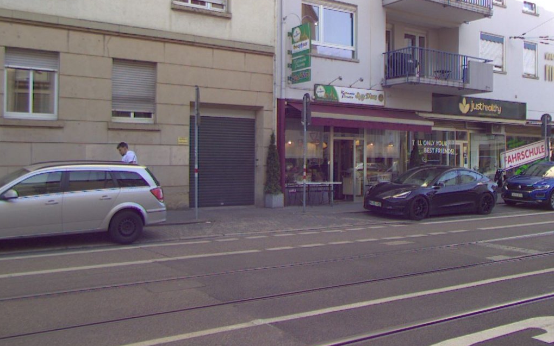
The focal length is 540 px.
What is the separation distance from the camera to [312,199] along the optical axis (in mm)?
17871

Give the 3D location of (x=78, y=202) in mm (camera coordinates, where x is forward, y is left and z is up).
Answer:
(9991, 3637, -510)

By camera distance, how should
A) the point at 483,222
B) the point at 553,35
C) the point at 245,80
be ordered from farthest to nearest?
the point at 553,35 > the point at 245,80 > the point at 483,222

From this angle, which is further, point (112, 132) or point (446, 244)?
point (112, 132)

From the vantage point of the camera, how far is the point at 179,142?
1507 cm

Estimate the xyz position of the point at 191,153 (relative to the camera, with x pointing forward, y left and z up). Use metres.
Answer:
(13.38, 2.11, 0.47)

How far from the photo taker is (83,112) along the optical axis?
13.7 m

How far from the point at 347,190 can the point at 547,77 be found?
1204 cm

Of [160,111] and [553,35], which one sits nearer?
[160,111]

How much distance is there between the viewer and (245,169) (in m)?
16.6

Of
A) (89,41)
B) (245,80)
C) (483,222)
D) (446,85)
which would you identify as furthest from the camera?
(446,85)

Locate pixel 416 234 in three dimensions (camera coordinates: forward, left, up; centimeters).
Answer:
(1054, -275, -116)

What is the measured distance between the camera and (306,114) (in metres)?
16.1

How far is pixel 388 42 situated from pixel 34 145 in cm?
1346

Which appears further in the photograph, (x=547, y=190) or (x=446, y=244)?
(x=547, y=190)

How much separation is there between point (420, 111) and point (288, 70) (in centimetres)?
611

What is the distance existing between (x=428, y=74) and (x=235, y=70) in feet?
30.8

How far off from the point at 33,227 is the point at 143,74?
614 centimetres

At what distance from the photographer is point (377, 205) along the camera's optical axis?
48.7ft

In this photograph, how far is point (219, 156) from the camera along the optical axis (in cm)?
1612

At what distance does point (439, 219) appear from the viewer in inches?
528

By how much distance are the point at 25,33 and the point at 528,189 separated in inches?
609

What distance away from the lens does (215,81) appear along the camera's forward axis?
15545 millimetres
